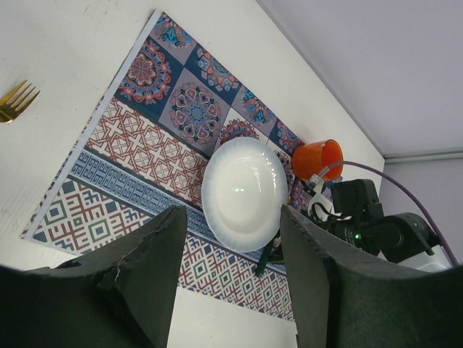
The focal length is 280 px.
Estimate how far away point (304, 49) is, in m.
0.718
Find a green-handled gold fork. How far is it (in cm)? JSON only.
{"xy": [13, 105], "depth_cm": 33.8}
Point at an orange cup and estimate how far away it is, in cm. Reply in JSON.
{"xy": [311, 157], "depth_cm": 60.9}
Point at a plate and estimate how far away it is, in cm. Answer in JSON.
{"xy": [244, 186], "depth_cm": 55.2}
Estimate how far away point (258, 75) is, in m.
0.607
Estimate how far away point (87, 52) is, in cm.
39.5
